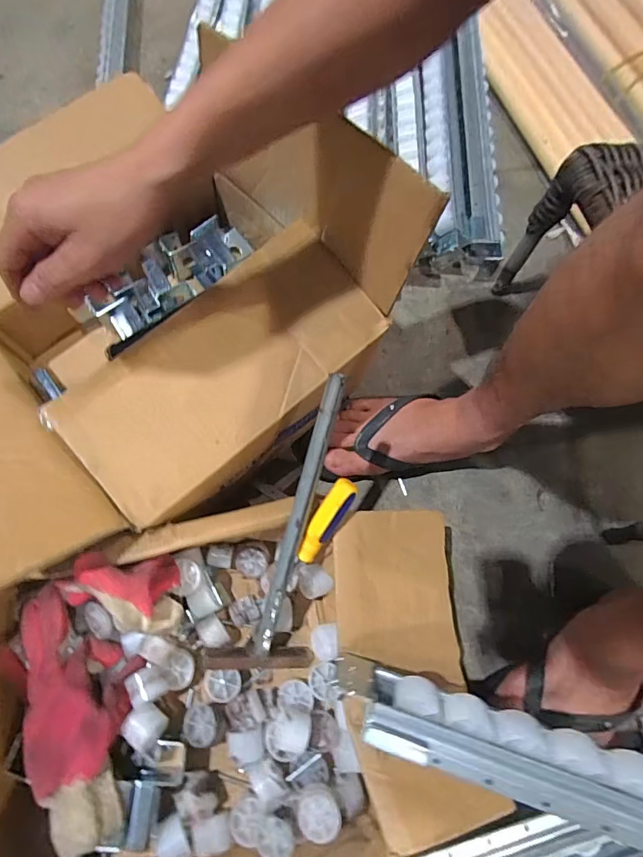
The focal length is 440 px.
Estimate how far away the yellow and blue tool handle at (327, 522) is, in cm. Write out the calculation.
Endpoints: (350, 481), (301, 563)
Actual size ≈ 8.7 cm
Size in the image = √((350 - 301)² + (563 - 481)²) = 96 px
Distance = focal length · actual size / size in the image = 440 · 8.7 / 96 = 39.9 cm
